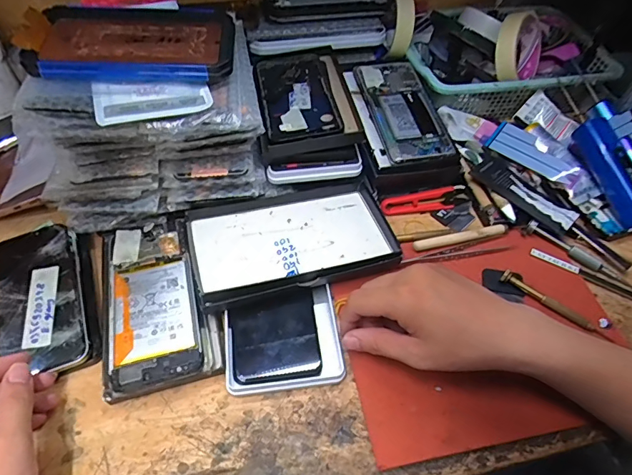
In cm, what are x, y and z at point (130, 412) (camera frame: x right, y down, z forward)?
(-15.2, 14.3, 35.5)

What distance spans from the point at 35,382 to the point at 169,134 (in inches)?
8.80

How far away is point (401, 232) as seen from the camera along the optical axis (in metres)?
0.479

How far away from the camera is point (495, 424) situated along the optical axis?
35.4cm

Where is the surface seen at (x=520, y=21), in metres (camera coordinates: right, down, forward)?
(0.229, -0.241, 0.486)

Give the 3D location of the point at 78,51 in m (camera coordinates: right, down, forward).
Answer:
(-0.205, -0.160, 0.375)

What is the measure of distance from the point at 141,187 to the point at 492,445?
1.229ft

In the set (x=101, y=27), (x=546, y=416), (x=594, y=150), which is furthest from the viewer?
(x=594, y=150)

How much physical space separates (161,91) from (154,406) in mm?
265

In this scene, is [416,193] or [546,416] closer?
[546,416]

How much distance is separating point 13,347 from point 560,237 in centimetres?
52.2

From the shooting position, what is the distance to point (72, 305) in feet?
1.259

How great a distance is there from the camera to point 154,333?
36.9cm

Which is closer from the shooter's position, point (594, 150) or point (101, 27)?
point (101, 27)

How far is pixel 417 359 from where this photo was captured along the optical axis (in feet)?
1.100

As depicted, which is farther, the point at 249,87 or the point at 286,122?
the point at 286,122

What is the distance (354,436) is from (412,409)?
0.052m

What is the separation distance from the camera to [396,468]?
33.5cm

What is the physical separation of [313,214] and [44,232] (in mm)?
262

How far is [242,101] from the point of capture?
15.20 inches

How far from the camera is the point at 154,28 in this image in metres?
0.402

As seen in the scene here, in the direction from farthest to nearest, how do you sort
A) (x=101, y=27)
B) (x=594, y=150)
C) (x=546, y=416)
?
(x=594, y=150) → (x=101, y=27) → (x=546, y=416)

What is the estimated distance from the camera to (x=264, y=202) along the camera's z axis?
1.502 ft
